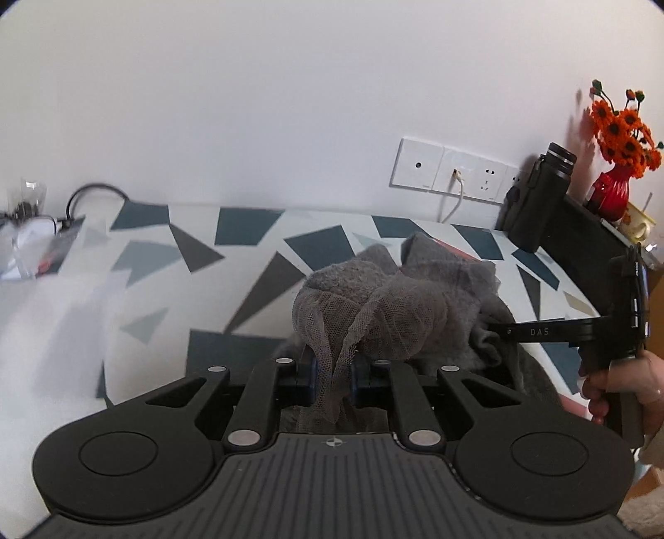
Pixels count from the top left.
- Between the patterned table at x=233, y=265 and the point at x=359, y=367, which is nearer the lens?
- The point at x=359, y=367.
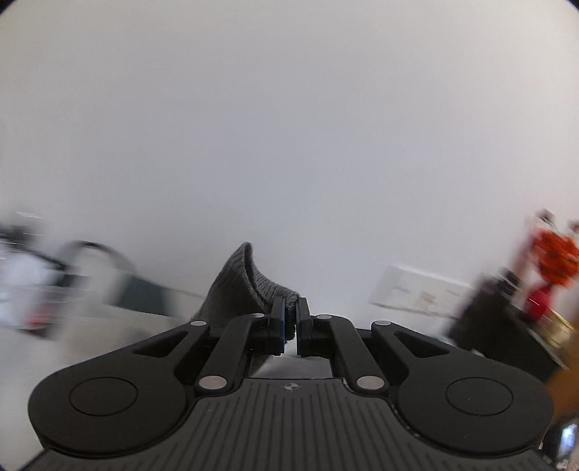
- Between the point at x=264, y=328 and the point at x=284, y=83, which is nearer the lens?
- The point at x=264, y=328.
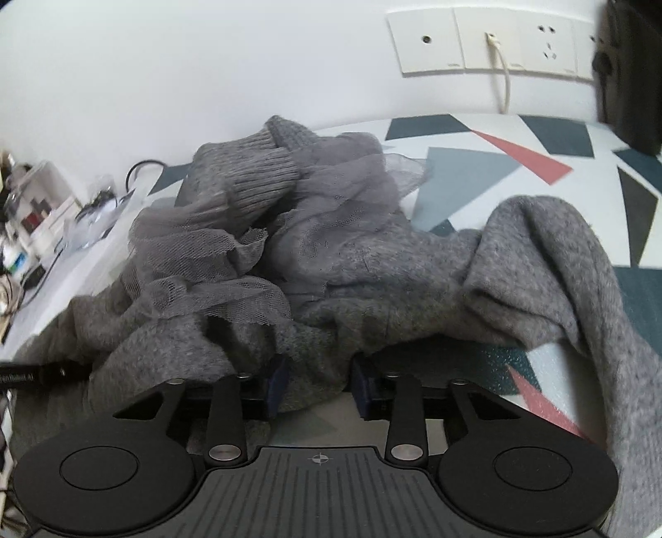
- Between the garment at x=414, y=282 and the point at x=315, y=23, which is nearer the lens?
- The garment at x=414, y=282.
